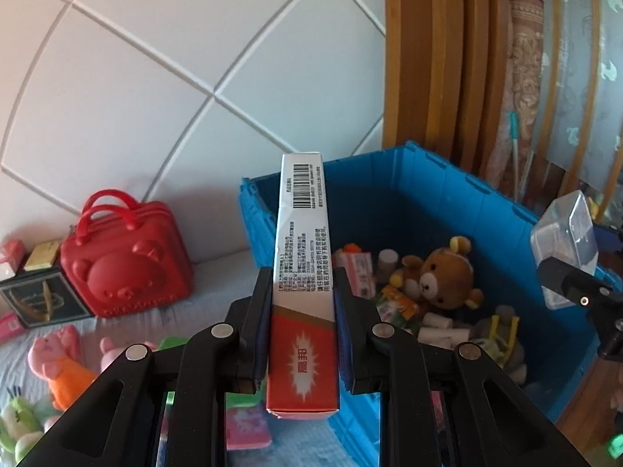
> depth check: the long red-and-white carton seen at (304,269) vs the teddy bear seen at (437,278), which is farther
teddy bear
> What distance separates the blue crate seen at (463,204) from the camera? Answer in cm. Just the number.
51.6
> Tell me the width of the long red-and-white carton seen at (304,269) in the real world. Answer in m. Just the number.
0.023
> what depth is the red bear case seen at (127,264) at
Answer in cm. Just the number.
50.9
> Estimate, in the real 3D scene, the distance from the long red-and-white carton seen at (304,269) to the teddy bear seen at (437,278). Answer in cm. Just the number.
47.0
